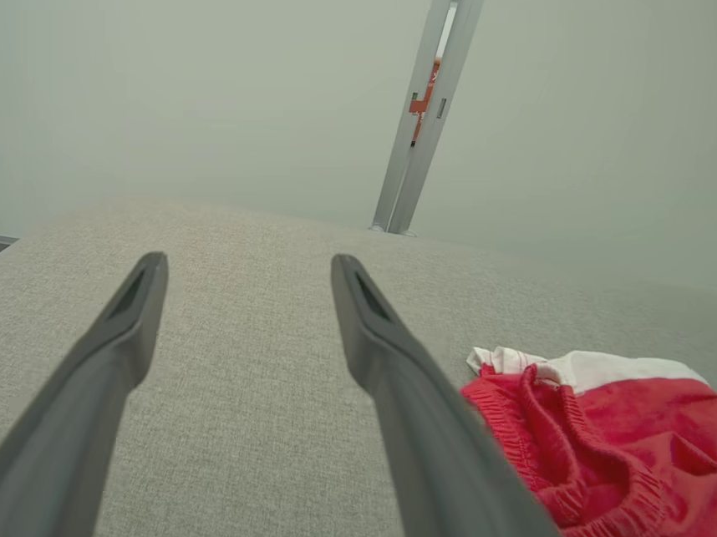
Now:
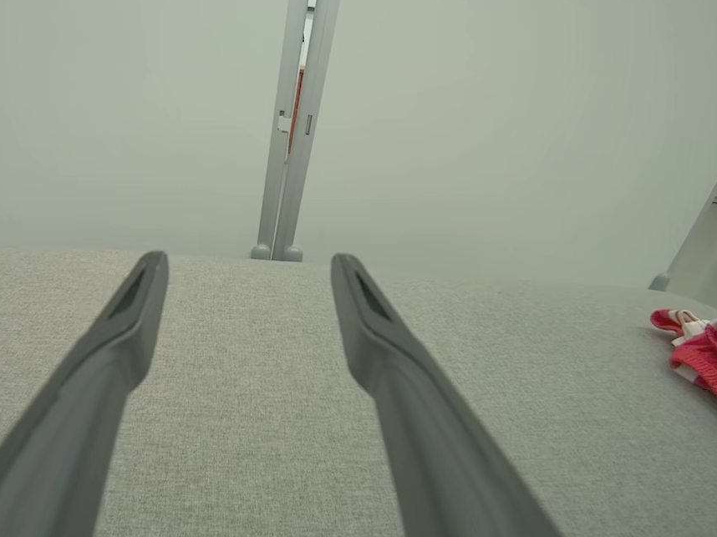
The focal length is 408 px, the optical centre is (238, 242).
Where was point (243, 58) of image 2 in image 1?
[382, 39]
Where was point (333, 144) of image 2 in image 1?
[464, 129]
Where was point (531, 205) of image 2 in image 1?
[685, 210]
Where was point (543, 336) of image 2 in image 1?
[687, 329]
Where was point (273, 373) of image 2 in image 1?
[411, 318]
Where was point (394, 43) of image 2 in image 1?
[545, 26]
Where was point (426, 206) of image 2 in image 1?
[560, 201]
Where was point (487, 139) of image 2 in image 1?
[641, 133]
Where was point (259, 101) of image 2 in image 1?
[392, 83]
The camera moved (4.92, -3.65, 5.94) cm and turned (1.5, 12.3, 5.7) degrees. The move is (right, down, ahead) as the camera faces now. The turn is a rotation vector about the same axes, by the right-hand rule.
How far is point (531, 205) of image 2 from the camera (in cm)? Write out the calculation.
Match in image 1: (685, 210)
Lens distortion: too large to triangulate
Depth ≈ 84.6 cm
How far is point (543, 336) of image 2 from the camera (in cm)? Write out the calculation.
Match in image 1: (687, 329)
Lens distortion: too large to triangulate
Depth ≈ 39.3 cm
